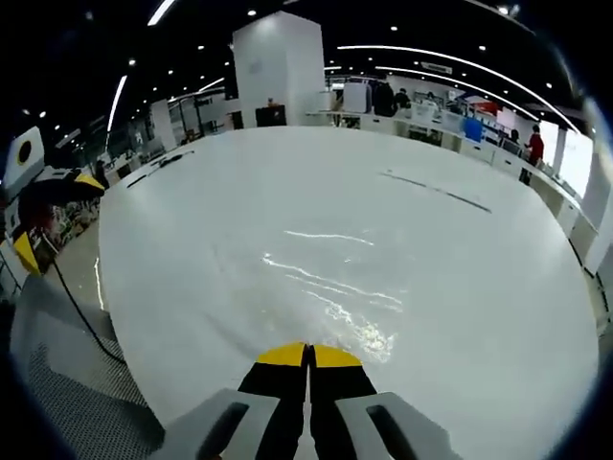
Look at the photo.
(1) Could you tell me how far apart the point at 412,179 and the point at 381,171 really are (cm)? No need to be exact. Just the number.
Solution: 8
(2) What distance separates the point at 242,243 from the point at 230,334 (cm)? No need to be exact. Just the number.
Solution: 14
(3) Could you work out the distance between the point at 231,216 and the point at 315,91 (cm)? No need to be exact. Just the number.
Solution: 276
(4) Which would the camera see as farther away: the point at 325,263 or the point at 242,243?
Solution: point at 242,243
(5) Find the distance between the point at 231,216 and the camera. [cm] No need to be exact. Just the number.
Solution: 34
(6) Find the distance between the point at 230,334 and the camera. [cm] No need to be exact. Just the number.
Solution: 17
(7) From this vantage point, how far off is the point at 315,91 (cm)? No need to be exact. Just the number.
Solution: 217
